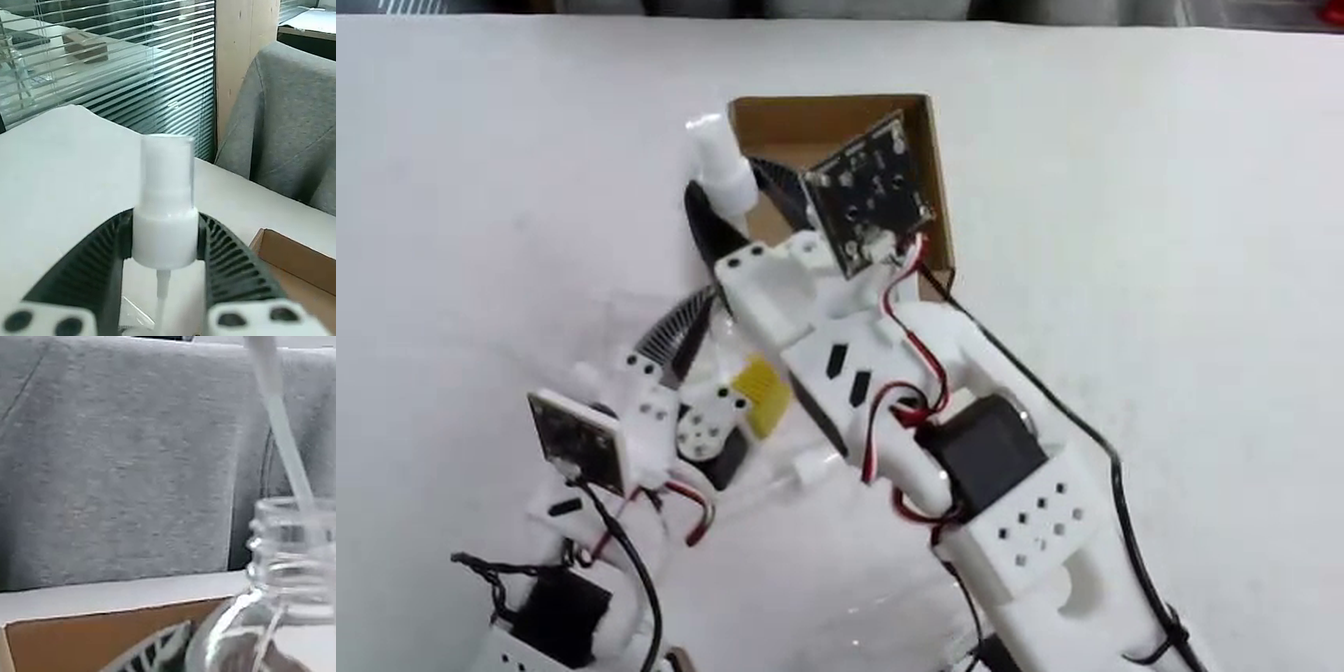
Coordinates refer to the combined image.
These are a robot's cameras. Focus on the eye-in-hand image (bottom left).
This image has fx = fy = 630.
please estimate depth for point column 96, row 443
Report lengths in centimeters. 51.5 centimeters
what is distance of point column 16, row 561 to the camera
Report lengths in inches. 21.4 inches
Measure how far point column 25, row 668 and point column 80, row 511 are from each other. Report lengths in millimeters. 155 millimeters
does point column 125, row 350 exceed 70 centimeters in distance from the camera nope
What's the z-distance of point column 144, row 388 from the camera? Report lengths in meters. 0.508 meters
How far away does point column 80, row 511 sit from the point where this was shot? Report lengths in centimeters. 53.3 centimeters
